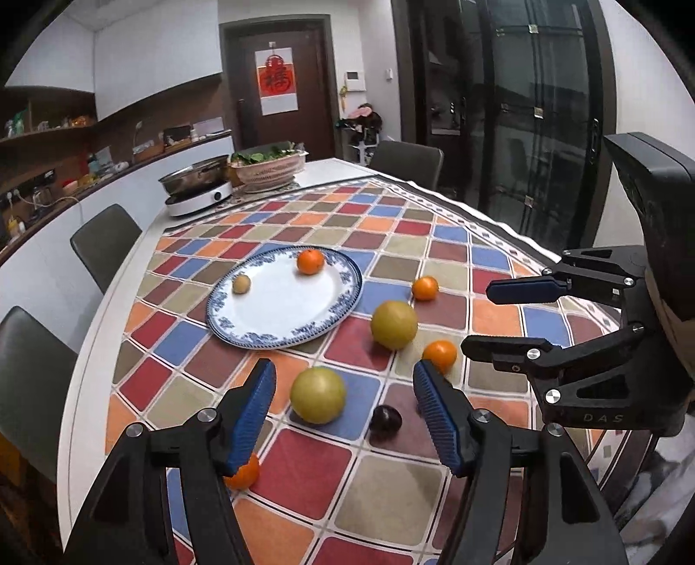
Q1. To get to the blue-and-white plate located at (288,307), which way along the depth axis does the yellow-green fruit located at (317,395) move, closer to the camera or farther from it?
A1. Farther.

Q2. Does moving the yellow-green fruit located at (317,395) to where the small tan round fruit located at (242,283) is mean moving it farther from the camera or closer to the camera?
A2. Farther.

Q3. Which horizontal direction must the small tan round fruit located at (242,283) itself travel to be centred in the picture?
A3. Right.

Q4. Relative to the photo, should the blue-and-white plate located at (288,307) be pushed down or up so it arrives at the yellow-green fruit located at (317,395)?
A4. Down.

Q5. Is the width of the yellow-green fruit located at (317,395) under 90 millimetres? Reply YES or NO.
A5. YES.

